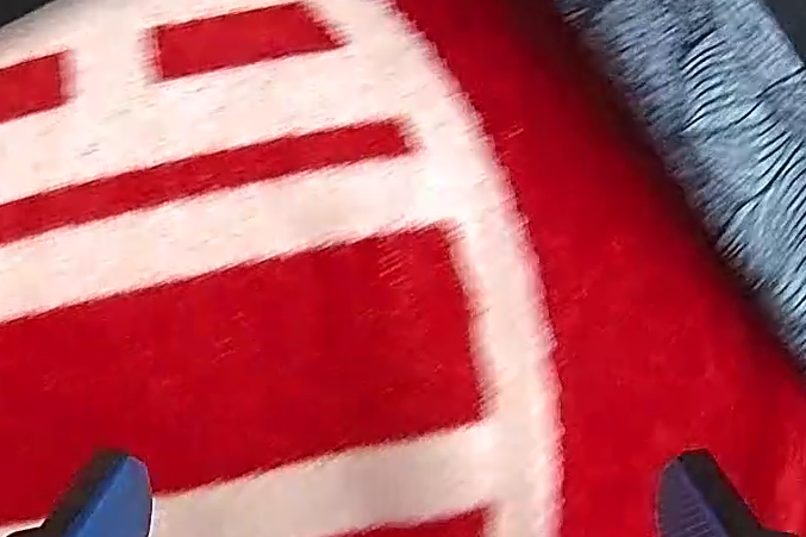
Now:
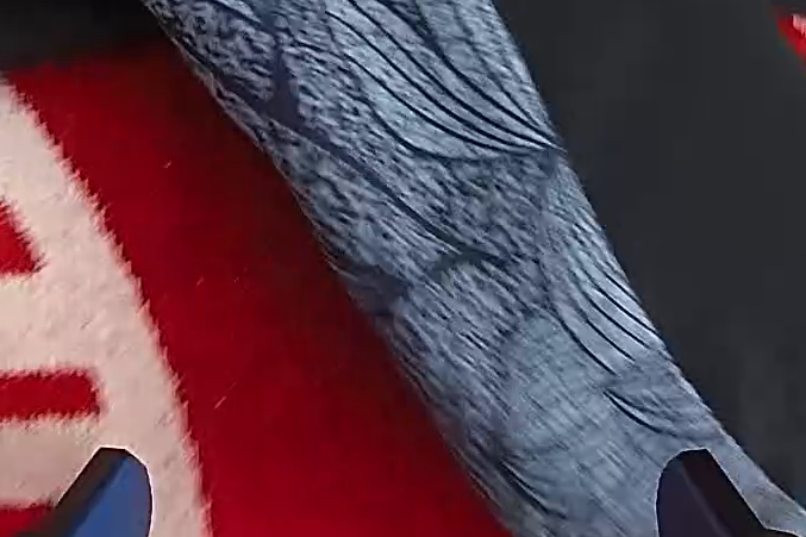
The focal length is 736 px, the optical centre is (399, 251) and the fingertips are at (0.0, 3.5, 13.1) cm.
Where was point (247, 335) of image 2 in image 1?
[528, 74]
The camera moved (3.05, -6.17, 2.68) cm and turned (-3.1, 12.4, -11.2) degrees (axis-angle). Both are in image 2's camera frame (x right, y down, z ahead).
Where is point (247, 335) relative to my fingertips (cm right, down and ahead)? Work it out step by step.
Match in image 1: (528, 74)
Lens distortion: small
Without the rotation = (528, 74) rotated by (3.1, -12.4, 11.2) degrees = (405, 48)
Parallax in y = 48 - 335 = -287 px
Pixels from centre = 48 - 251 = -203 px
Depth = (focal length * move down - pixels from centre * move ahead) / parallax = (736 * (-6.17) - (-203) * 2.68) / (-287) = (-4541.12 - (-544.04)) / (-287) = -3997.08 / (-287) = 13.9 cm
Right of the camera = (x - centre x) * depth / focal length = (247 - 399) * 13.9 / 736 = -2.9 cm
Down from the camera = (y - centre y) * depth / focal length = (335 - 251) * 13.9 / 736 = 1.6 cm
Offset = (right, down, depth) - fingertips = (-2.9, 1.6, 13.9) - (0.0, 3.5, 13.1) = (-2.9, -1.9, 0.8) cm
Between the fingers? maybe
